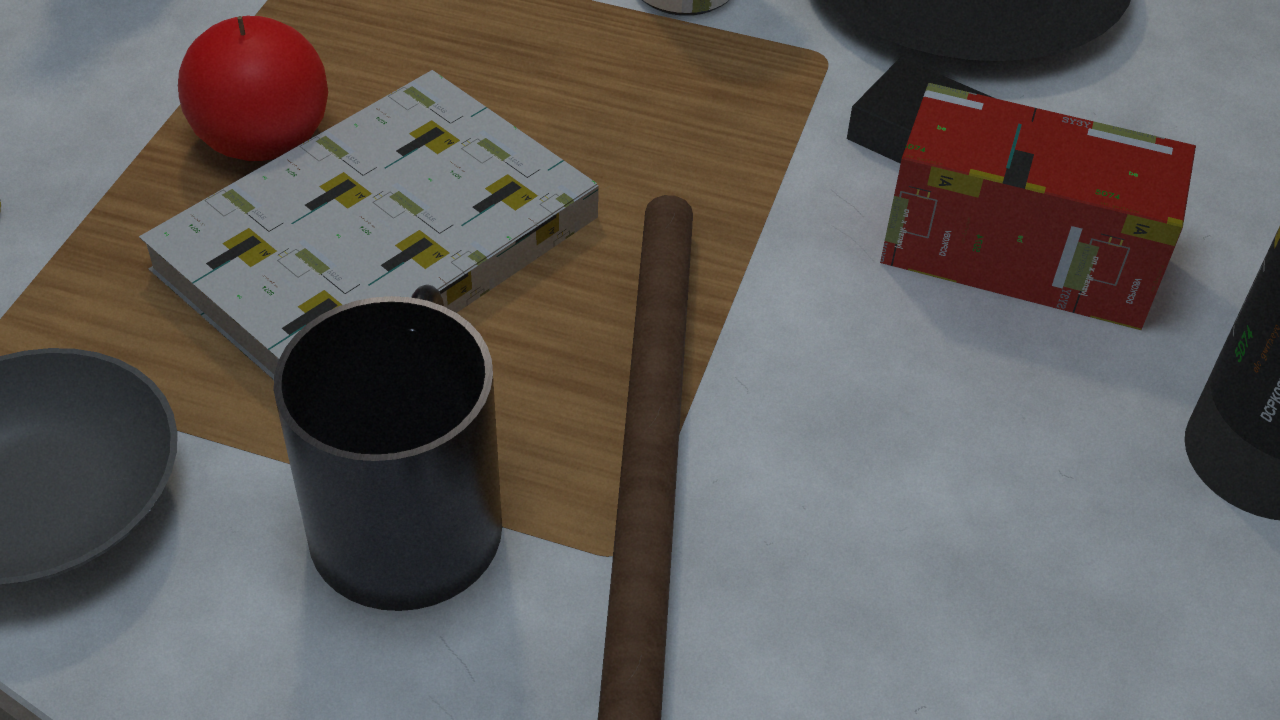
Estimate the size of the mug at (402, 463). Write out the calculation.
Actual size ~ 13.2 cm
Edges: (365, 299), (434, 604)
Size in pixels = sqrt((434 - 365)**2 + (604 - 299)**2) = 313 px
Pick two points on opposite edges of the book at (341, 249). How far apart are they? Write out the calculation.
Actual size ~ 19.4 cm
Edges: (210, 324), (534, 140)
Size in pixels = sqrt((534 - 210)**2 + (324 - 140)**2) = 373 px
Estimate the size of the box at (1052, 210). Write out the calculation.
Actual size ~ 13.4 cm
Edges: (898, 174), (1177, 239)
Size in pixels = sqrt((1177 - 898)**2 + (239 - 174)**2) = 286 px
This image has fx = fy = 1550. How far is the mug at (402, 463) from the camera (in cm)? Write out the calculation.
Distance = focal length * actual size / size in pixels = 1550 * 13.2 / 313 = 65.4 cm
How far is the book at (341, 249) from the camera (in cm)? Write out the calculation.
Distance = focal length * actual size / size in pixels = 1550 * 19.4 / 373 = 80.6 cm
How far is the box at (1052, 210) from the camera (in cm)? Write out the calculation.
Distance = focal length * actual size / size in pixels = 1550 * 13.4 / 286 = 72.6 cm
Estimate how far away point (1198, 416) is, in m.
0.715
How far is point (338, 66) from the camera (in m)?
0.897
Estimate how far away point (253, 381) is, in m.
0.738
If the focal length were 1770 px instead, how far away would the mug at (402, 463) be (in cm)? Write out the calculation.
Distance = focal length * actual size / size in pixels = 1770 * 13.2 / 313 = 74.6 cm
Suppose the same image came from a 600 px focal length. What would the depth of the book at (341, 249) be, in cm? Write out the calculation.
Distance = focal length * actual size / size in pixels = 600 * 19.4 / 373 = 31.2 cm
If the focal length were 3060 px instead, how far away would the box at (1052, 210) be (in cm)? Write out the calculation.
Distance = focal length * actual size / size in pixels = 3060 * 13.4 / 286 = 143.4 cm
